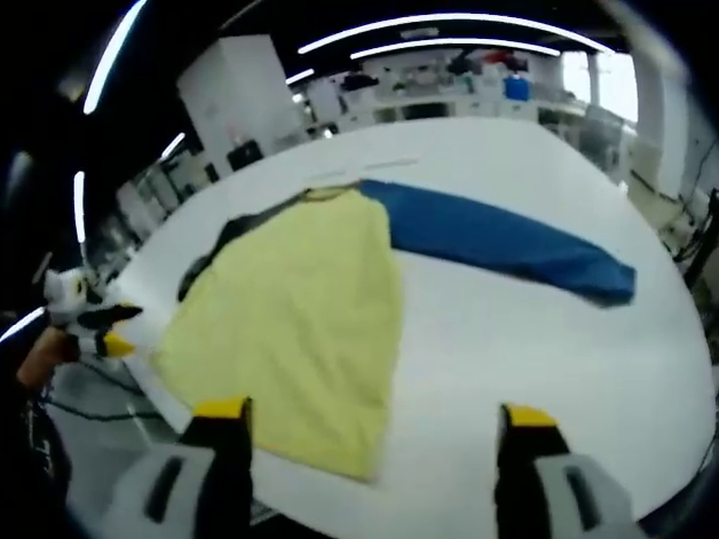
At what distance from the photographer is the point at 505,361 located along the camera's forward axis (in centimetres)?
14.0

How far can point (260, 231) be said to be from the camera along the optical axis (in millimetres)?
412

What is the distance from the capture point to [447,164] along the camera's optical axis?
423mm

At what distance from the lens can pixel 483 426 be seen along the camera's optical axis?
11.3cm

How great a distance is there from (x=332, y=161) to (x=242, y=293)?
1.632 ft

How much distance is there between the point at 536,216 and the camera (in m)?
0.243

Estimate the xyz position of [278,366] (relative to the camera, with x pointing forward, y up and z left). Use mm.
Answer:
(192, -85, 73)

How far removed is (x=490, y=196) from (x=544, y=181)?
0.444 ft

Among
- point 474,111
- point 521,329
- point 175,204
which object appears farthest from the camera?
point 175,204

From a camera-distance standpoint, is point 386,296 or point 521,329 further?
point 386,296

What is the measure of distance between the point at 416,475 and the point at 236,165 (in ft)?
9.819

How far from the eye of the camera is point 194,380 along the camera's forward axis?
0.205 m

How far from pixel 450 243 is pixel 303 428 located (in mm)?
226

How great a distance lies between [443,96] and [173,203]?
18.460 ft

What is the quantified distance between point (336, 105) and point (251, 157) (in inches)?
42.05

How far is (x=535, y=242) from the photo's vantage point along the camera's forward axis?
21.1 cm

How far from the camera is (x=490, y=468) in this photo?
91 millimetres

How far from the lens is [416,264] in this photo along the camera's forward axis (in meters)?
0.240

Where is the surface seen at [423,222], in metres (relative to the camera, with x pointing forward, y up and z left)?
(0.287, 0.059, -0.078)

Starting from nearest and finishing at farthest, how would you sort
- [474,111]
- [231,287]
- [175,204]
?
[231,287]
[474,111]
[175,204]

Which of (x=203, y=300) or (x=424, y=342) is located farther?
(x=203, y=300)

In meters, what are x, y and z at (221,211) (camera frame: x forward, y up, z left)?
(0.689, 0.202, 0.457)

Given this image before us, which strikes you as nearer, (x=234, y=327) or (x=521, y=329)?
(x=521, y=329)
